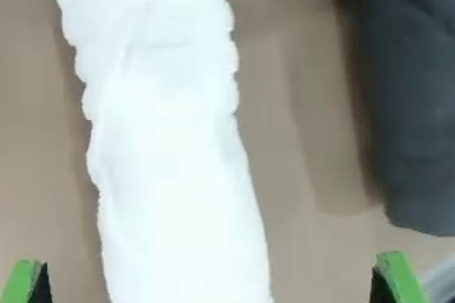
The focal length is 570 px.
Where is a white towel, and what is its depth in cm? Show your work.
Location: (166, 168)
Edges: (89, 172), (242, 143)
Size in pixels = sqrt((242 - 89)^2 + (172 - 143)^2) = 156 px
True size ≈ 7.5 cm
Depth = focal length * true size / size in pixels = 570 * 7.5 / 156 = 27.4 cm
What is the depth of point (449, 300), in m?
0.654
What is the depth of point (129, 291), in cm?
26.5
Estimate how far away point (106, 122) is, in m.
0.253
